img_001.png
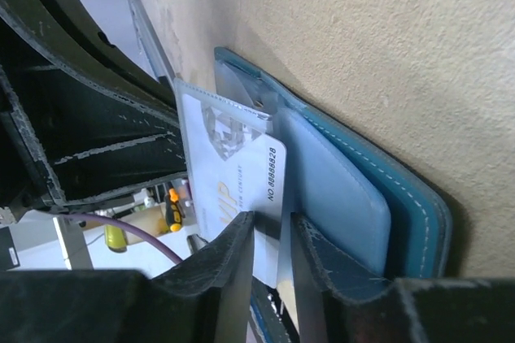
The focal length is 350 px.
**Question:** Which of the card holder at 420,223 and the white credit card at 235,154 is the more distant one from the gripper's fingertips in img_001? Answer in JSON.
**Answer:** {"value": "card holder"}

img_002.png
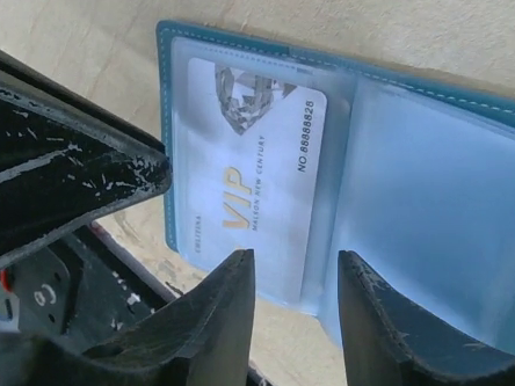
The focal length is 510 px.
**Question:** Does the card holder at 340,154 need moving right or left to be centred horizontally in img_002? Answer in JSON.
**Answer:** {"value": "left"}

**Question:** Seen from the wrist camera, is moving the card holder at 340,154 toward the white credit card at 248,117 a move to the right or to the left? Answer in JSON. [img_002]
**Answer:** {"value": "left"}

